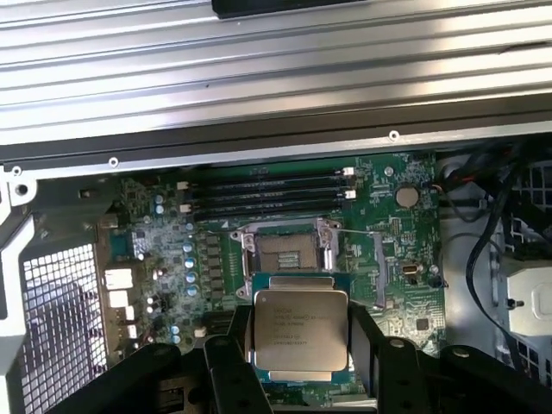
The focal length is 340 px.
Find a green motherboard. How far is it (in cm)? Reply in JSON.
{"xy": [192, 217], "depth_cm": 31.9}
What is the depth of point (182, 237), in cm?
32.2
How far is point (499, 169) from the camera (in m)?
0.305
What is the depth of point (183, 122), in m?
0.339
